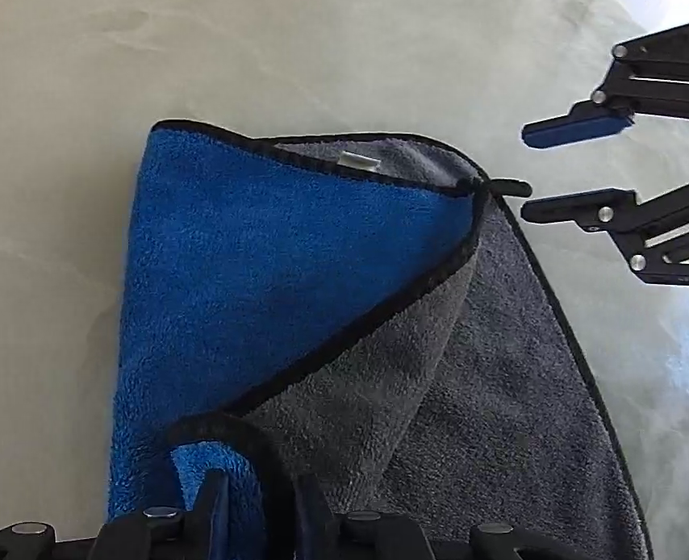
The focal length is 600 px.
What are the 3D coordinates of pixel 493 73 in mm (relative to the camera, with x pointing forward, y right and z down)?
(419, 112, -152)

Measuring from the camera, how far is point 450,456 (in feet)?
0.75

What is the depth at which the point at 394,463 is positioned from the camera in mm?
220

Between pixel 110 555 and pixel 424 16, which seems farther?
pixel 424 16

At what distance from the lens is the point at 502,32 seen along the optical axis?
468mm

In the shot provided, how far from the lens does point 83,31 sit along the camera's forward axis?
356 millimetres

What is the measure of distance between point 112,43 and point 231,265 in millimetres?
205

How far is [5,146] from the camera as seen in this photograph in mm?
284

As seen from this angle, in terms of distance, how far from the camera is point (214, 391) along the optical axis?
0.706ft

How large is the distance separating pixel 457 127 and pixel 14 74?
10.81 inches

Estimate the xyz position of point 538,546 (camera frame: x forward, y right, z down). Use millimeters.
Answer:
(85, 32, 40)

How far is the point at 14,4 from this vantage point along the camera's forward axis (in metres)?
0.37

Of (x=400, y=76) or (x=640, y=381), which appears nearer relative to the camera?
(x=640, y=381)

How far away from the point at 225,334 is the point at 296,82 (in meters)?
0.19

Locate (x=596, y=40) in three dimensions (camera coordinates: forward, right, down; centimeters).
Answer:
(51.8, 24.7, -23.3)

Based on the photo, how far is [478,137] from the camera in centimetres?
36.3

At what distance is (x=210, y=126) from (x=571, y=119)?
7.03 inches

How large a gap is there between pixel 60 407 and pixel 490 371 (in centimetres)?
17.8

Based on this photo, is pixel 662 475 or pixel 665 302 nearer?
pixel 662 475

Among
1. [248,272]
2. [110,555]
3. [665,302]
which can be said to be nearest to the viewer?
[110,555]

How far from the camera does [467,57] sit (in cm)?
42.3

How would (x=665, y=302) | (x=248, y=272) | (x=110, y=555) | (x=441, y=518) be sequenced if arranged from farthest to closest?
(x=665, y=302) → (x=248, y=272) → (x=441, y=518) → (x=110, y=555)

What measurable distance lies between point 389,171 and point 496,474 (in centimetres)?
16.3
